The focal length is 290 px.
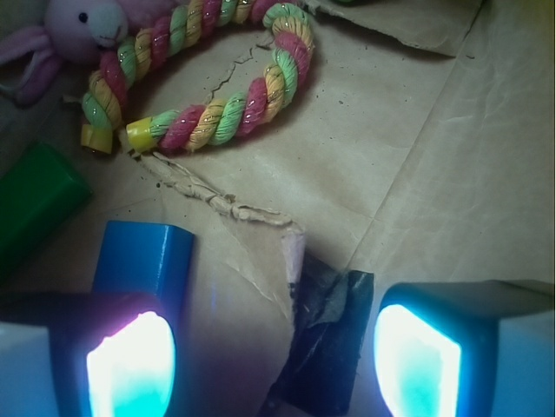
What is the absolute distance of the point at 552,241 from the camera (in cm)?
10.3
